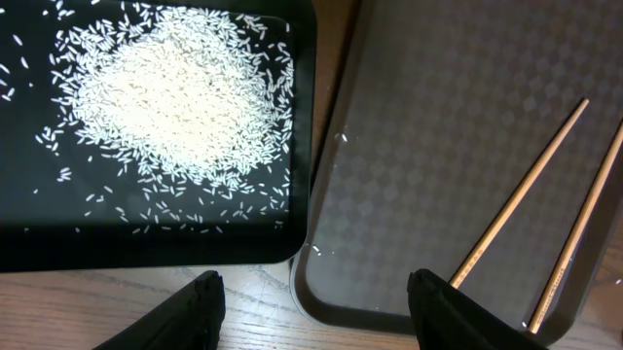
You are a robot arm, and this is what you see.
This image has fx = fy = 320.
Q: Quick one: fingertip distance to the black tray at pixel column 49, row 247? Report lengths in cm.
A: 22.9 centimeters
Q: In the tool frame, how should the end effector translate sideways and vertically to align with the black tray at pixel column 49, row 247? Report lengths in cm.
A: 18.9 centimeters left; 7.3 centimeters down
